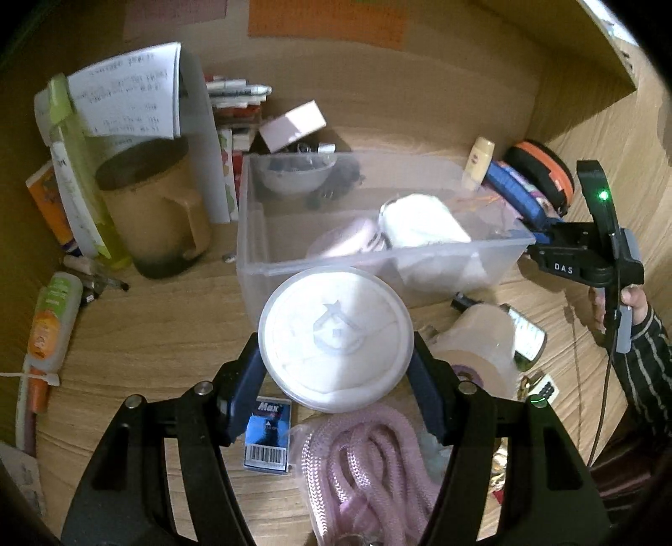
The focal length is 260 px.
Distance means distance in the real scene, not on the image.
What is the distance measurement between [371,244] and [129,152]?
0.751ft

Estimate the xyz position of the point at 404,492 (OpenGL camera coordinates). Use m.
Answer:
(0.038, -0.122, -0.103)

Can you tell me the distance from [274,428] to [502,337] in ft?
0.510

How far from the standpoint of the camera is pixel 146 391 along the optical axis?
13.9cm

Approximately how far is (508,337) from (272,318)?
0.489 feet

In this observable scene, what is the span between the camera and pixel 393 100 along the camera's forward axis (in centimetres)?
31.1

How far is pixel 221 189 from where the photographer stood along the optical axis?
0.246m

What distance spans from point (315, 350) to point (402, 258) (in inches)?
3.47

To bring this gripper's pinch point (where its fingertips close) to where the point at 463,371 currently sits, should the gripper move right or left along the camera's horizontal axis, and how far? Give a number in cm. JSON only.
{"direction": "right", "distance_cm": 7.1}

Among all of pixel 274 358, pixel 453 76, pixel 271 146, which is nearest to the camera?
pixel 274 358

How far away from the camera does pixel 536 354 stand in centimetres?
15.4

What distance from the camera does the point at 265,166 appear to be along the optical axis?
9.40 inches

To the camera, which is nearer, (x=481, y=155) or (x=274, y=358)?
(x=274, y=358)

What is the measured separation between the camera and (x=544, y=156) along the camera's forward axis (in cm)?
29.8

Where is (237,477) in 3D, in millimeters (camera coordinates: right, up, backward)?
(-61, -127, -115)

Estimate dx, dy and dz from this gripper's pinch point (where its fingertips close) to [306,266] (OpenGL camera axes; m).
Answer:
(-0.016, 0.039, -0.007)

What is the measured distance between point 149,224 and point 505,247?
0.955ft

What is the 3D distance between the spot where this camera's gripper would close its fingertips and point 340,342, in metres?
0.033

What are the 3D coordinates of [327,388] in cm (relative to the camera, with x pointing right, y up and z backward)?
(-0.3, -4.3, -9.0)

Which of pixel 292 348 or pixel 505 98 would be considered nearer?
pixel 292 348

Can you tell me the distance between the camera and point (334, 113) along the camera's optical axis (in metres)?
0.312

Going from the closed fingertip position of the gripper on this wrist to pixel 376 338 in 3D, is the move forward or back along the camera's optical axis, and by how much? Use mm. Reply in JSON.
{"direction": "back", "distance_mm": 30}

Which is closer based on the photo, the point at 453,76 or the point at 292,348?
the point at 292,348

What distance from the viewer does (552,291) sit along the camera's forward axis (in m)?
0.257

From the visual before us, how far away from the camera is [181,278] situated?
0.703 feet

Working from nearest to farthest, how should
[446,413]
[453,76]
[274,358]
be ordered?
1. [446,413]
2. [274,358]
3. [453,76]

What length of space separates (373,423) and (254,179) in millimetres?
240
